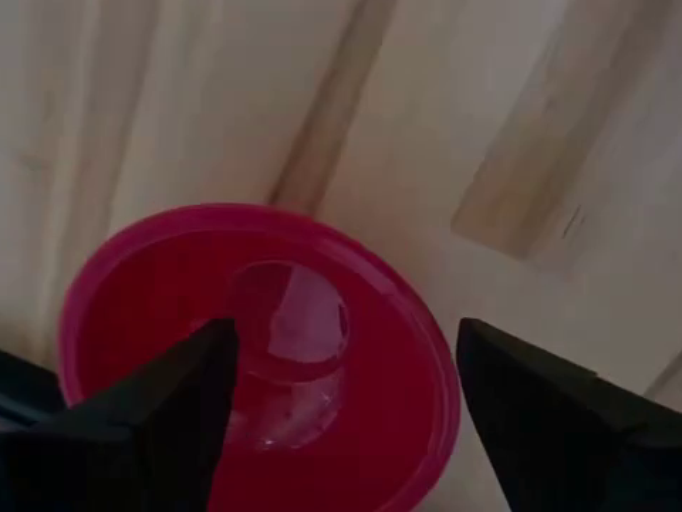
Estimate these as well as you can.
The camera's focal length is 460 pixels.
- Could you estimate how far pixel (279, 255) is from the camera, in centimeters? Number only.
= 13.0
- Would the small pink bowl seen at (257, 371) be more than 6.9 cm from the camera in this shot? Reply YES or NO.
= YES.
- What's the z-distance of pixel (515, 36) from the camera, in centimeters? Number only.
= 13.9
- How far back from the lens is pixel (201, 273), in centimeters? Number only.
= 14.8
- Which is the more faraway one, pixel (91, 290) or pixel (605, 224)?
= pixel (605, 224)
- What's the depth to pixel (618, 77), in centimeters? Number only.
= 14.0
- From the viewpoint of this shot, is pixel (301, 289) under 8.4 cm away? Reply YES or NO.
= NO.
